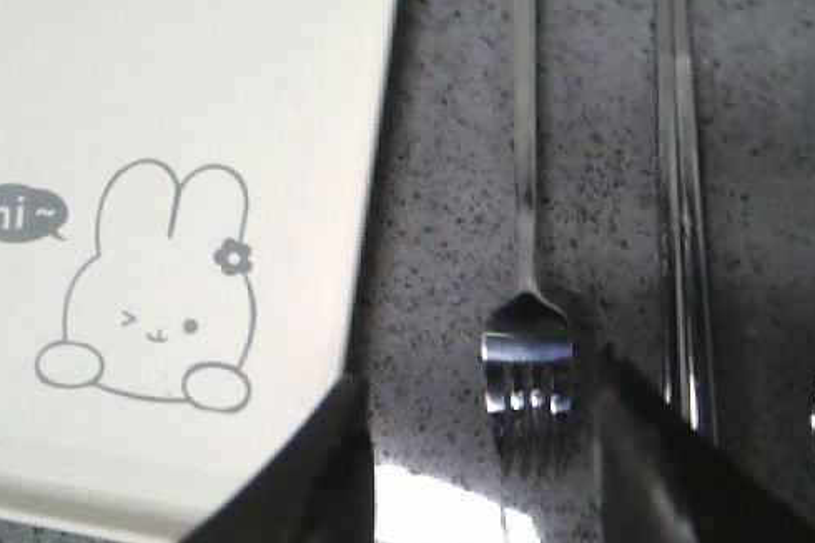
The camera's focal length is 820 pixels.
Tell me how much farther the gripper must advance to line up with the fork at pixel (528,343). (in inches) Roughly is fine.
~4 in
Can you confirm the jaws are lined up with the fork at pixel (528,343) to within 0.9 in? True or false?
false
